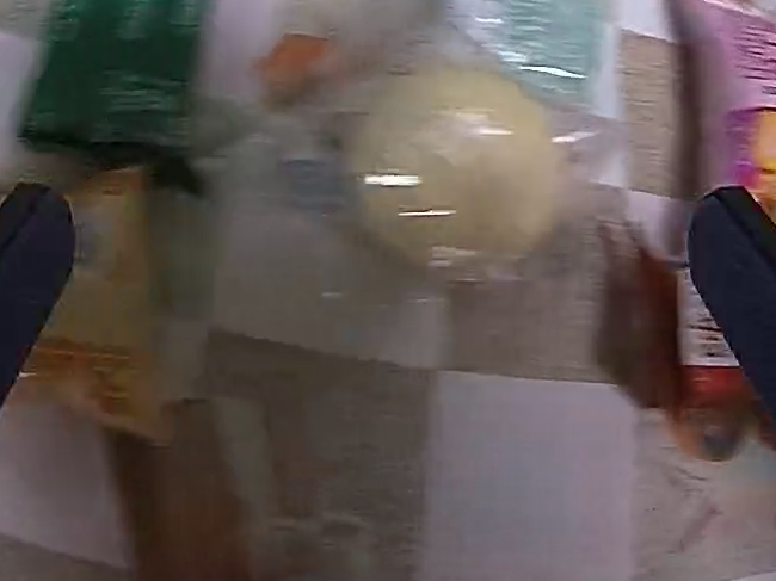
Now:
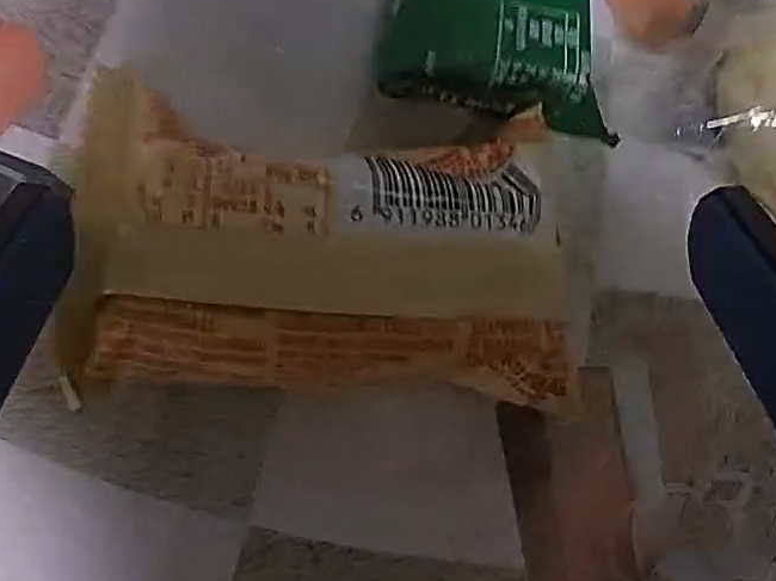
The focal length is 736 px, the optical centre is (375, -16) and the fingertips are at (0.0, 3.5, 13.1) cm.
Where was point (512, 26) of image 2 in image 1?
[112, 93]
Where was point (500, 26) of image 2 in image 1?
[102, 93]
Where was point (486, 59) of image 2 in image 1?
[86, 121]
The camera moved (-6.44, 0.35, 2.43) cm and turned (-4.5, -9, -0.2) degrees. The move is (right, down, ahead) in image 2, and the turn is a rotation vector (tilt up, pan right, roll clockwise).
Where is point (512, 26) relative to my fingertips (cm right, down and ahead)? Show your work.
In image 1: (112, 93)
Lens distortion: small
Without the rotation = (112, 93) rotated by (4.5, 9, 0.2) degrees = (238, 30)
Parallax in x = 238 − 512 = -274 px
Pixels from centre = 238 − 375 = -137 px
Depth = (focal length × move right − pixels from centre × move ahead) ÷ parallax = (736 × (-6.44) − (-137) × 2.43) ÷ (-274) = (-4739.84 − (-332.91)) ÷ (-274) = -4406.93 ÷ (-274) = 16.1 cm
Right of the camera = (x − centre x) × depth ÷ focal length = (512 − 375) × 16.1 ÷ 736 = 3.0 cm
Down from the camera = (y − centre y) × depth ÷ focal length = (26 − (-16)) × 16.1 ÷ 736 = 0.9 cm
Offset = (right, down, depth) − fingertips = (3.0, 0.9, 16.1) − (0.0, 3.5, 13.1) = (3.0, -2.6, 3.0) cm
Between the fingers? no
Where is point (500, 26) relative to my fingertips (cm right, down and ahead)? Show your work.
In image 1: (102, 93)
Lens distortion: significant, but it mostly cancels in the depth
Without the rotation = (102, 93) rotated by (4.5, 9, 0.2) degrees = (229, 30)
Parallax in x = 229 − 500 = -271 px
Pixels from centre = 229 − 375 = -146 px
Depth = (focal length × move right − pixels from centre × move ahead) ÷ parallax = (736 × (-6.44) − (-146) × 2.43) ÷ (-271) = (-4739.84 − (-354.78)) ÷ (-271) = -4385.06 ÷ (-271) = 16.2 cm
Right of the camera = (x − centre x) × depth ÷ focal length = (500 − 375) × 16.2 ÷ 736 = 2.8 cm
Down from the camera = (y − centre y) × depth ÷ focal length = (26 − (-16)) × 16.2 ÷ 736 = 0.9 cm
Offset = (right, down, depth) − fingertips = (2.8, 0.9, 16.2) − (0.0, 3.5, 13.1) = (2.8, -2.6, 3.1) cm
Between the fingers? no
